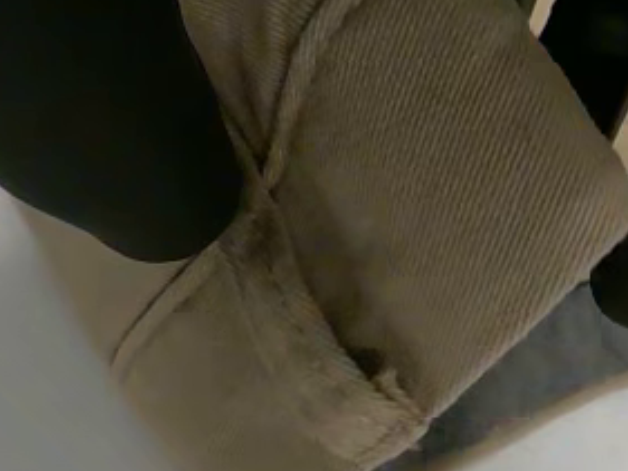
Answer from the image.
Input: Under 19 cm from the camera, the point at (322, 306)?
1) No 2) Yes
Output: 2
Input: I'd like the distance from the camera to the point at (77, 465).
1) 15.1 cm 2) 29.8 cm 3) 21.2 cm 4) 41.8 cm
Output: 1
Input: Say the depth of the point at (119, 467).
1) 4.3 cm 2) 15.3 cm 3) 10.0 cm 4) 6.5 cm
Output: 2
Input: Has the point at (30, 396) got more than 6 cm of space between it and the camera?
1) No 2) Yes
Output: 2
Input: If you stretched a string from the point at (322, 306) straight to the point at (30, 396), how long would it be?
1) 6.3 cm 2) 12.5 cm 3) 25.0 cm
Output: 1
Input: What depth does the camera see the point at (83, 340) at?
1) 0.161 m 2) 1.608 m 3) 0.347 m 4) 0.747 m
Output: 1
